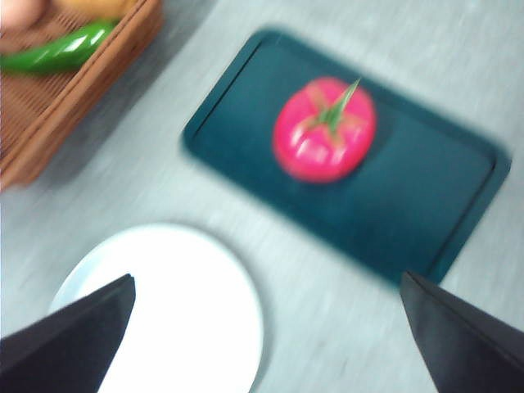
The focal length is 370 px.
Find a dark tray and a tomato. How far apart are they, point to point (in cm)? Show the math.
Dark tray: at (404, 213), depth ~ 32.0 cm
Tomato: at (326, 123), depth ~ 27.9 cm
Offset in the image plane ~ 10.2 cm
Depth offset = 32.0 - 27.9 = 4.1 cm
Straight-line distance = sqrt(offset in the image plane**2 + depth offset**2) = sqrt(10.2**2 + 4.1**2) = 11.0 cm
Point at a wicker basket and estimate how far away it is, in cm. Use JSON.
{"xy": [55, 115], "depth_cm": 30.6}
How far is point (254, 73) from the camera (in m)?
0.36
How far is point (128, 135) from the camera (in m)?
0.37
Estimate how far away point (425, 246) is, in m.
0.31
